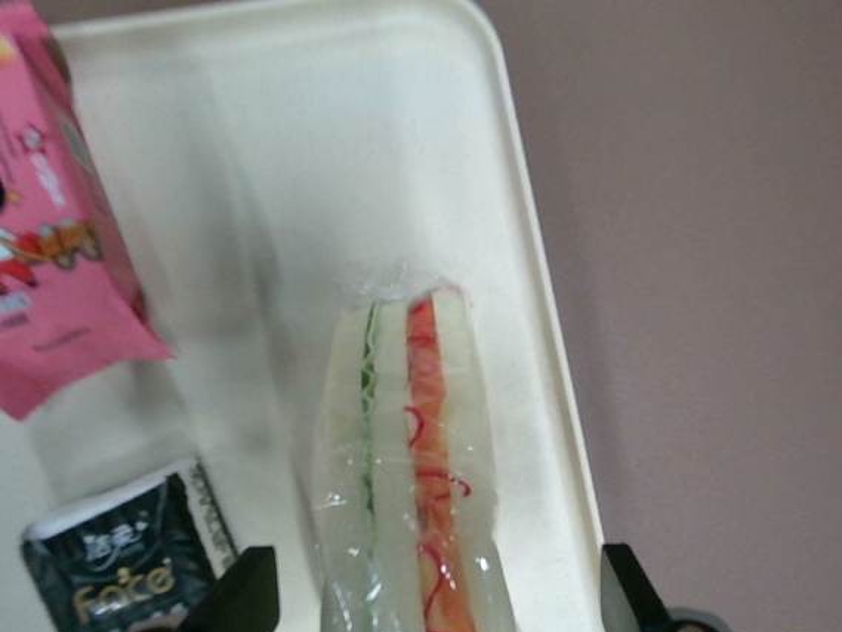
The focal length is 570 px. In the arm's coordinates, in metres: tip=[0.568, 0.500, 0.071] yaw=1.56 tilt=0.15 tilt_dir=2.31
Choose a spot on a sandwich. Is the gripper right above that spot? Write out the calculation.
Sandwich: pixel (415, 503)
Spot straight below the gripper: (444, 551)
Gap right in the picture ≈ -0.008 m
Gap up in the picture ≈ 0.015 m
Picture right, in the arm's axes = (cos(yaw), sin(yaw)) = (cos(1.56), sin(1.56)) = (0.011, 1.000)
Picture up, in the arm's axes = (-sin(yaw), cos(yaw)) = (-1.000, 0.011)
Move = gap right · picture right + gap up · picture up = -0.008 · (0.011, 1.000) + 0.015 · (-1.000, 0.011) = (-0.015, -0.008) m
Goal = tip + move = (0.568, 0.500) + (-0.015, -0.008) = (0.553, 0.492) m
Distance to move = √((-0.015)² + (-0.008)²) = 0.017 m
Lined up (within 0.02 m)? 0.017 < 0.02, so yes
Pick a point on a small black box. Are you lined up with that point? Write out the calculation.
Small black box: pixel (111, 577)
Spot straight below the gripper: (444, 551)
Gap right in the picture ≈ -0.109 m
Gap up in the picture ≈ -0.018 m
Picture right, in the arm's axes = (cos(yaw), sin(yaw)) = (cos(1.56), sin(1.56)) = (0.011, 1.000)
Picture up, in the arm's axes = (-sin(yaw), cos(yaw)) = (-1.000, 0.011)
Move = gap right · picture right + gap up · picture up = -0.109 · (0.011, 1.000) + (-0.018) · (-1.000, 0.011) = (0.017, -0.109) m
Goal = tip + move = (0.568, 0.500) + (0.017, -0.109) = (0.585, 0.391) m
Distance to move = √(0.017² + (-0.109)²) = 0.110 m
Lined up (within 0.02 m)? 0.110 ≥ 0.02, so no
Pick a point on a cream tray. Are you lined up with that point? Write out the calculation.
Cream tray: pixel (296, 147)
Spot straight below the gripper: (444, 551)
Gap right in the picture ≈ -0.050 m
Gap up in the picture ≈ 0.132 m
Picture right, in the arm's axes = (cos(yaw), sin(yaw)) = (cos(1.56), sin(1.56)) = (0.011, 1.000)
Picture up, in the arm's axes = (-sin(yaw), cos(yaw)) = (-1.000, 0.011)
Move = gap right · picture right + gap up · picture up = -0.050 · (0.011, 1.000) + 0.132 · (-1.000, 0.011) = (-0.133, -0.049) m
Goal = tip + move = (0.568, 0.500) + (-0.133, -0.049) = (0.435, 0.451) m
Distance to move = √((-0.133)² + (-0.049)²) = 0.142 m
Lined up (within 0.02 m)? 0.142 ≥ 0.02, so no
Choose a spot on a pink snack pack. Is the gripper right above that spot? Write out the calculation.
Pink snack pack: pixel (59, 237)
Spot straight below the gripper: (444, 551)
Gap right in the picture ≈ -0.116 m
Gap up in the picture ≈ 0.092 m
Picture right, in the arm's axes = (cos(yaw), sin(yaw)) = (cos(1.56), sin(1.56)) = (0.011, 1.000)
Picture up, in the arm's axes = (-sin(yaw), cos(yaw)) = (-1.000, 0.011)
Move = gap right · picture right + gap up · picture up = -0.116 · (0.011, 1.000) + 0.092 · (-1.000, 0.011) = (-0.093, -0.115) m
Goal = tip + move = (0.568, 0.500) + (-0.093, -0.115) = (0.475, 0.385) m
Distance to move = √((-0.093)² + (-0.115)²) = 0.148 m
Lined up (within 0.02 m)? 0.148 ≥ 0.02, so no
